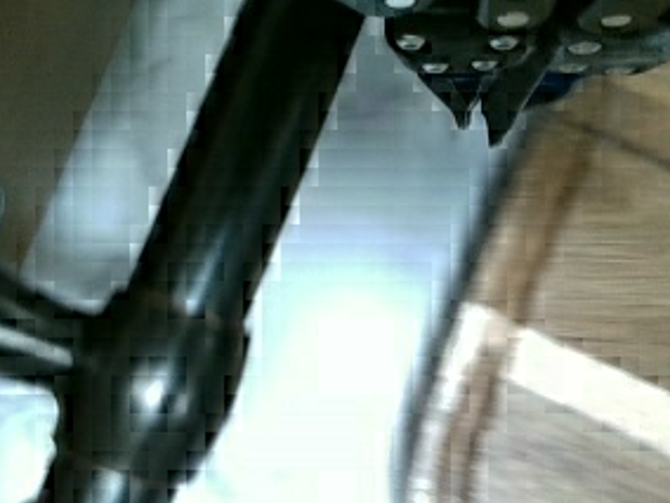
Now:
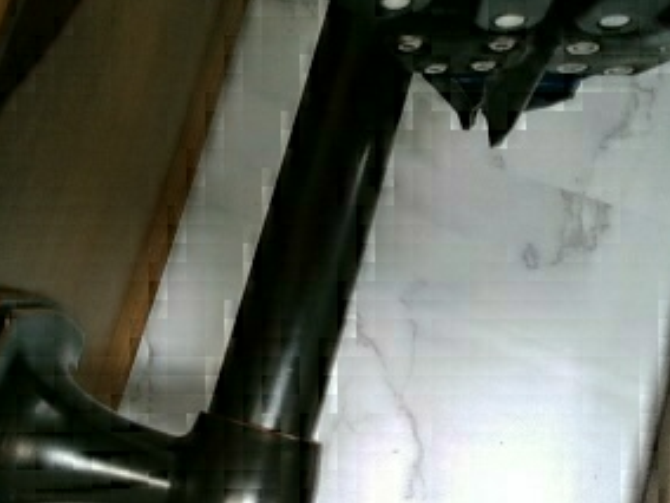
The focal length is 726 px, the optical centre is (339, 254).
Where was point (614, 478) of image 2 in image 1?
[402, 343]
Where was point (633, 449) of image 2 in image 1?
[426, 317]
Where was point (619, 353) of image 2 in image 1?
[426, 217]
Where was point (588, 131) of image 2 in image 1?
out of view
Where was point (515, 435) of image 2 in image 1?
[305, 293]
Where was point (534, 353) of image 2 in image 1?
[336, 211]
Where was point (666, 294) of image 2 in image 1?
[485, 160]
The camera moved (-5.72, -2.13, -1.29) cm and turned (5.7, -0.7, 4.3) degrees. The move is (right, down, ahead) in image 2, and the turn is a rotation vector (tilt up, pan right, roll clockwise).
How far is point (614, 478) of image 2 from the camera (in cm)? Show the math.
Same point in image 1: (402, 343)
Lens distortion: small
Without the rotation = (402, 343) rotated by (-5.7, 0.7, -4.3) degrees = (421, 412)
Shift in x = 421 − 614 = -193 px
Pixels from centre = 421 − 339 = 82 px
Depth = (focal length × move right − pixels from centre × move ahead) ÷ shift = (726 × (-5.72) − 82 × (-1.29)) ÷ (-193) = (-4152.72 − (-105.78)) ÷ (-193) = -4046.94 ÷ (-193) = 21.0 cm
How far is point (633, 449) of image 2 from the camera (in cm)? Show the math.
Same point in image 1: (426, 317)
Lens distortion: small
Without the rotation = (426, 317) rotated by (-5.7, 0.7, -4.3) degrees = (444, 384)
Shift in x = 444 − 633 = -189 px
Pixels from centre = 444 − 339 = 105 px
Depth = (focal length × move right − pixels from centre × move ahead) ÷ shift = (726 × (-5.72) − 105 × (-1.29)) ÷ (-189) = (-4152.72 − (-135.45)) ÷ (-189) = -4017.27 ÷ (-189) = 21.3 cm
